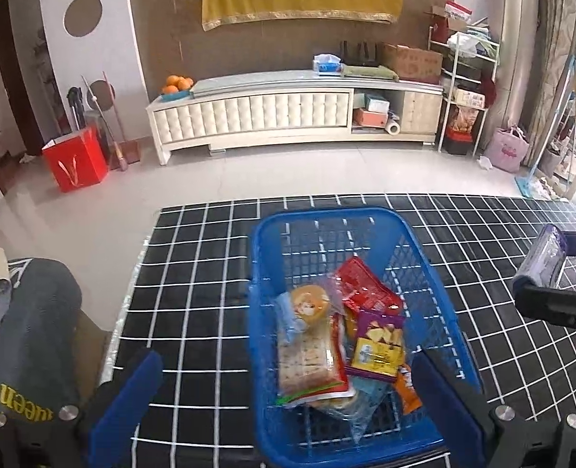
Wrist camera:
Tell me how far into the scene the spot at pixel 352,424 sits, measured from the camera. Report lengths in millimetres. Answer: approximately 241 mm
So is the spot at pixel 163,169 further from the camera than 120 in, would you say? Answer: no
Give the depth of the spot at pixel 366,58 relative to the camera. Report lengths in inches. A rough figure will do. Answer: approximately 62 in
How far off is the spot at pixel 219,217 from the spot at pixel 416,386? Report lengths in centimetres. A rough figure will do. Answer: approximately 48 cm
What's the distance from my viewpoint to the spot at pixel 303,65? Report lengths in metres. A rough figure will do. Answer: approximately 1.65 m
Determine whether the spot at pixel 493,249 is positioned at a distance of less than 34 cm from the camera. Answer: no
